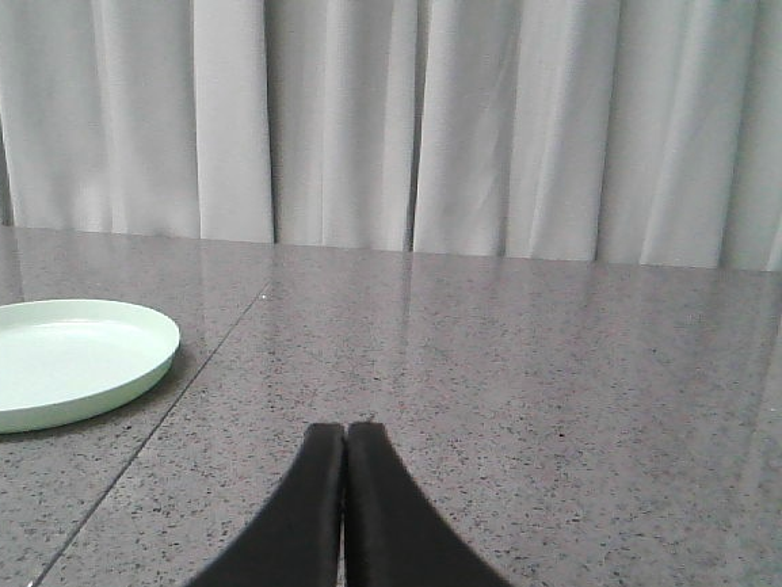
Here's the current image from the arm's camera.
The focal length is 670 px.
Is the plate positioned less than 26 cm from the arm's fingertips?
no
